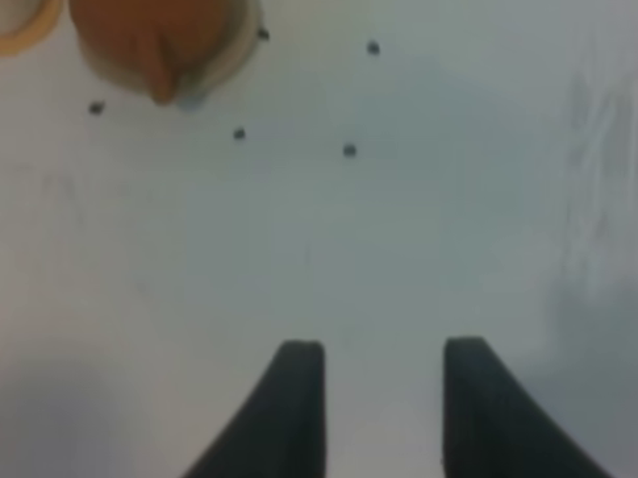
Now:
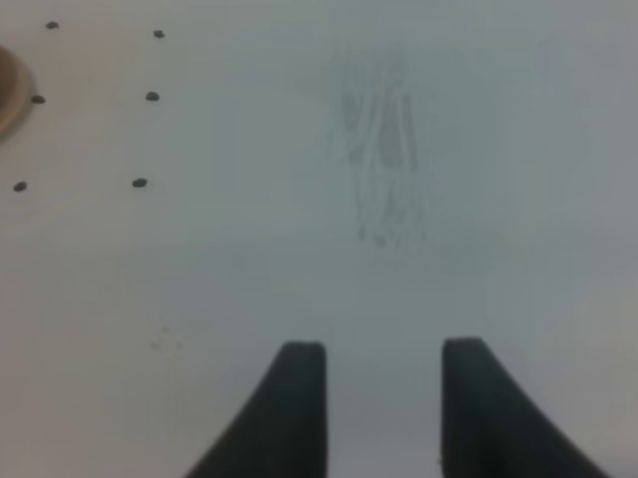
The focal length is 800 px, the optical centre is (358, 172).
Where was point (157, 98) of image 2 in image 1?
[377, 51]
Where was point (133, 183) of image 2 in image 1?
[342, 150]
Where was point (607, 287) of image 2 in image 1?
out of view
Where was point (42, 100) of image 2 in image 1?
[267, 36]
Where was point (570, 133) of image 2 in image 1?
out of view
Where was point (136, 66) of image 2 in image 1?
[361, 6]
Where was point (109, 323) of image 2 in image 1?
[305, 298]
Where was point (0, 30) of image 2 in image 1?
out of view
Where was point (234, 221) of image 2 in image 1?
[435, 211]
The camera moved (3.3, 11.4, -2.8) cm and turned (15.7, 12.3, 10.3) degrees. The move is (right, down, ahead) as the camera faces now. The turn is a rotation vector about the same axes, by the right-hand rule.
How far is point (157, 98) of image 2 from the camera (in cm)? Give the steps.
Match in image 1: (377, 51)
Lens distortion: small
With the camera's turn undone = (377, 51) rotated by (-15.7, -12.3, -10.3) degrees = (201, 285)
Disparity in y = 285 - 98 = 187 px
Pixels from centre = 285 - 172 = 113 px
Depth = (focal length · move down - pixels from centre · move ahead) / disparity = (800 · 11.4 - 113 · (-2.8)) / 187 = (9120 - (-316.4)) / 187 = 9436.4 / 187 = 50.5 cm
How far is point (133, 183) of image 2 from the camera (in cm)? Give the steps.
Match in image 1: (342, 150)
Lens distortion: small
With the camera's turn undone = (342, 150) rotated by (-15.7, -12.3, -10.3) degrees = (180, 395)
Disparity in y = 395 - 183 = 212 px
Pixels from centre = 395 - 172 = 223 px
Depth = (focal length · move down - pixels from centre · move ahead) / disparity = (800 · 11.4 - 223 · (-2.8)) / 212 = (9120 - (-624.4)) / 212 = 9744.4 / 212 = 46.0 cm
